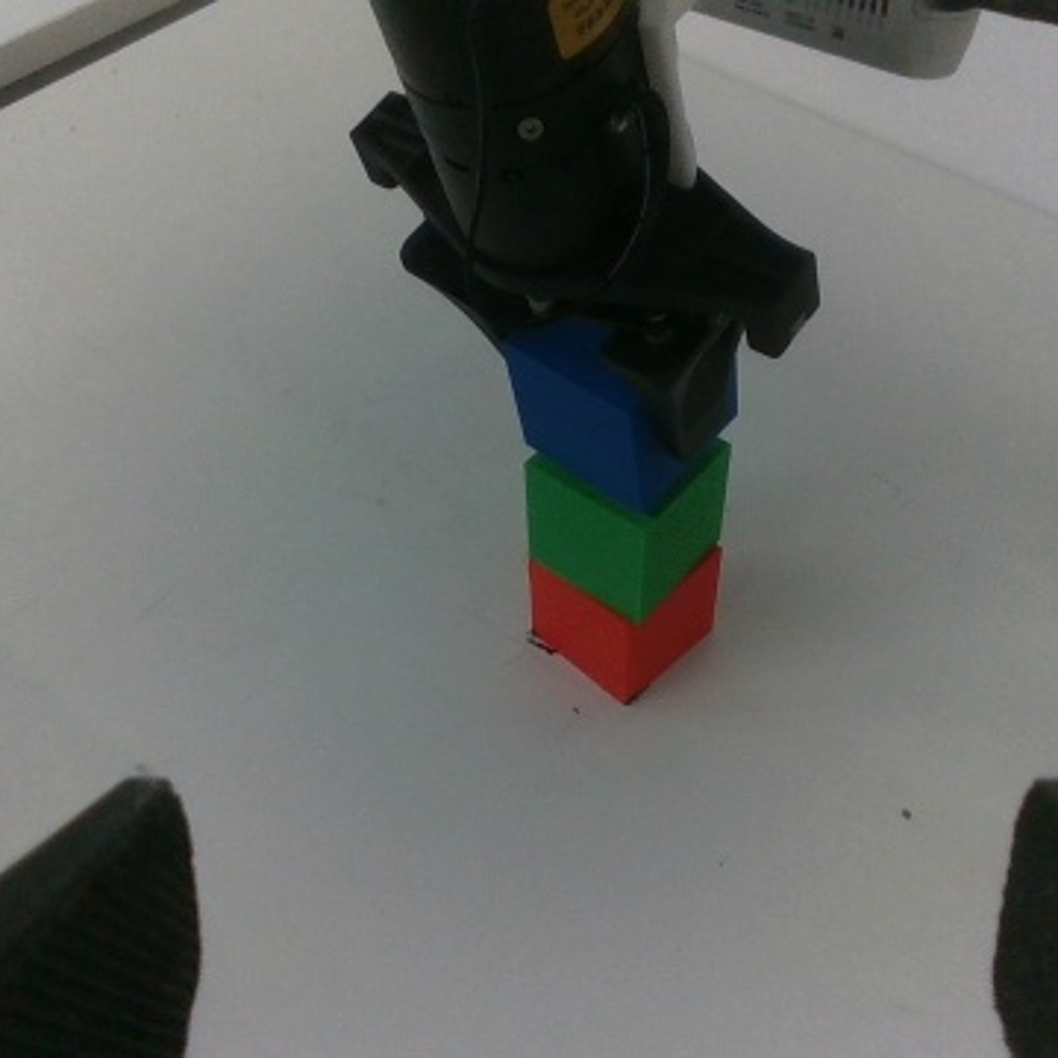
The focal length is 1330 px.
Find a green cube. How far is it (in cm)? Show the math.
Position in the image: (627, 553)
Edge pixels: (529, 543), (720, 528)
Apparent size = √((720 − 529)² + (543 − 528)²) = 192 px
Real size ≈ 6.5 cm
Distance from the camera = focal length × real size ÷ apparent size = 1330 × 6.5 ÷ 192 = 45.0 cm
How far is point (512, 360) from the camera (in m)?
0.390
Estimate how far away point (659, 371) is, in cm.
35.8
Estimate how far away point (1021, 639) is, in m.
0.505
